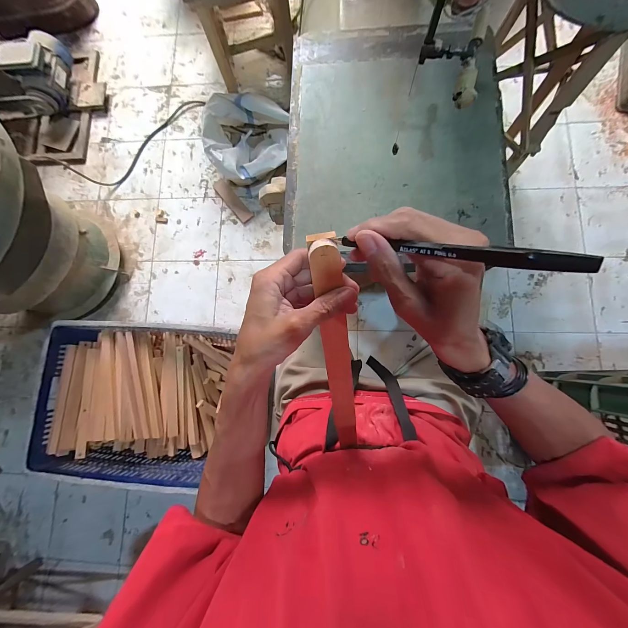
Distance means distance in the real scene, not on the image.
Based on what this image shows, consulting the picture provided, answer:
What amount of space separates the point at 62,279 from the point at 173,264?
0.377 metres

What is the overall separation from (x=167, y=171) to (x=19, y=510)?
1.585 metres

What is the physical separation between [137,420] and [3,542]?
963 millimetres

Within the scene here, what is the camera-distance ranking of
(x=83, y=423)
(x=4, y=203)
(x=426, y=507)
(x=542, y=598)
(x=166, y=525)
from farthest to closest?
(x=83, y=423), (x=4, y=203), (x=166, y=525), (x=426, y=507), (x=542, y=598)

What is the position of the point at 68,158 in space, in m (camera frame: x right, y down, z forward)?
(-1.169, -0.743, 1.290)

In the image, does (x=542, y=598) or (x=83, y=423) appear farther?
(x=83, y=423)

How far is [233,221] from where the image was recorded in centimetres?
120.4

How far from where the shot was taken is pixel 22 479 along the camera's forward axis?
1.148 meters

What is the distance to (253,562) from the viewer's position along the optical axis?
7.87 inches

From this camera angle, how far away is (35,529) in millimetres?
1067

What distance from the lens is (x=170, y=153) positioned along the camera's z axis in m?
1.294

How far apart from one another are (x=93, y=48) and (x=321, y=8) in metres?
1.465

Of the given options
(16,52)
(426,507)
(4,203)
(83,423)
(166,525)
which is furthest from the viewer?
(16,52)

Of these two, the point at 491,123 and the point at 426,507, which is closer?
the point at 426,507

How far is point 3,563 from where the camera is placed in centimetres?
107.1

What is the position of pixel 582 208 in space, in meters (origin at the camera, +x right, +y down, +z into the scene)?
(1.123, -0.443, 1.136)

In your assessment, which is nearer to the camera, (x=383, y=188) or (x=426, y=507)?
(x=426, y=507)

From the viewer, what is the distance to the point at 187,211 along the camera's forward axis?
4.045 ft

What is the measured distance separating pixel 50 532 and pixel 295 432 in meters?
1.356

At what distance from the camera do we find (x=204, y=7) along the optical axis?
1.006 m

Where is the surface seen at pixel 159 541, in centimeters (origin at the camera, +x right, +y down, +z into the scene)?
(-13.6, 20.0, 24.0)

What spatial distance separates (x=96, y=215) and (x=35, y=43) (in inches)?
28.62

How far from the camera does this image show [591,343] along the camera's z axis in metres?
1.021
